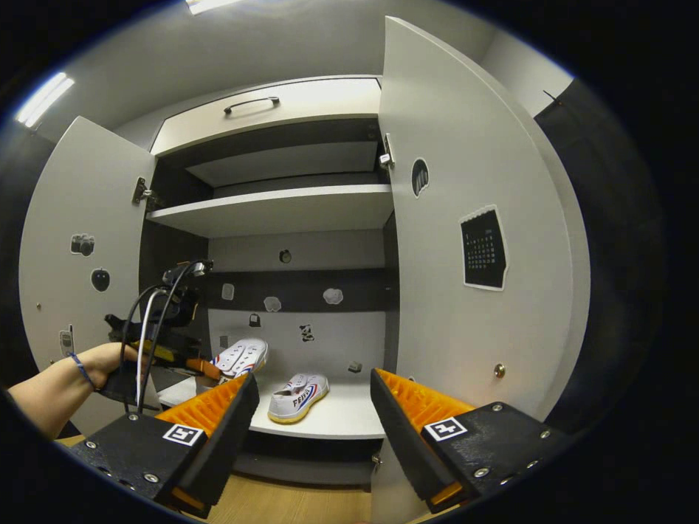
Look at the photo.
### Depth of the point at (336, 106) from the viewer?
0.338 m.

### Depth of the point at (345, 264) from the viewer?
0.566 m.

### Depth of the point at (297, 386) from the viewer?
0.419 m.

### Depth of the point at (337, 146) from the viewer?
0.444 m.

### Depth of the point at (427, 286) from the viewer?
0.200 m.

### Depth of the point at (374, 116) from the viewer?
0.341 m.

